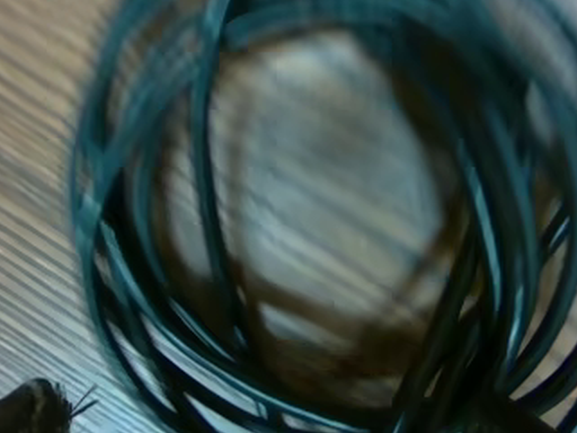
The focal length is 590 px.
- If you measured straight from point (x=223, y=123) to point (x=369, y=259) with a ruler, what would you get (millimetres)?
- 53 millimetres
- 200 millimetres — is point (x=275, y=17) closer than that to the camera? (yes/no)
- Yes
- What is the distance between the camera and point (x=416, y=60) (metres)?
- 0.143 metres
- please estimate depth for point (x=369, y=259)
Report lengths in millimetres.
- 154 millimetres
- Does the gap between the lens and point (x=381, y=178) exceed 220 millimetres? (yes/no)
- No
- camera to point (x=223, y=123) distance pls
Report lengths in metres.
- 0.155 metres
